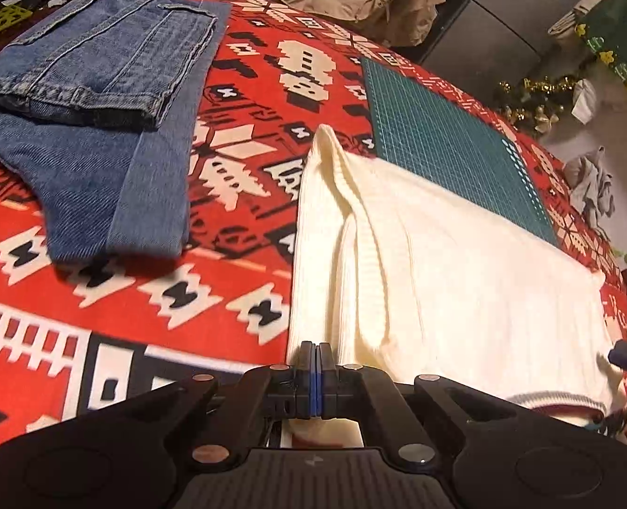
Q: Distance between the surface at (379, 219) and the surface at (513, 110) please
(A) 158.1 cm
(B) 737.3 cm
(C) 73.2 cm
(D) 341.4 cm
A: (A) 158.1 cm
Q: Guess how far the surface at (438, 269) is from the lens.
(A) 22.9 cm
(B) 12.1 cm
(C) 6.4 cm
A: (A) 22.9 cm
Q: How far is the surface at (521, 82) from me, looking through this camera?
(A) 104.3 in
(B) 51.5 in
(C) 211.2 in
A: (B) 51.5 in
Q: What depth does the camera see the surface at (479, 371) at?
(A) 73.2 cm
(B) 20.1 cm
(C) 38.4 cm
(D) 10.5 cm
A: (B) 20.1 cm
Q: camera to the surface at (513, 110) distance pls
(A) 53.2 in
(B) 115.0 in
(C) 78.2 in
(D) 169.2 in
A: (A) 53.2 in
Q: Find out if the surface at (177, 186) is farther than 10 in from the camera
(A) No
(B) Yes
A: (A) No
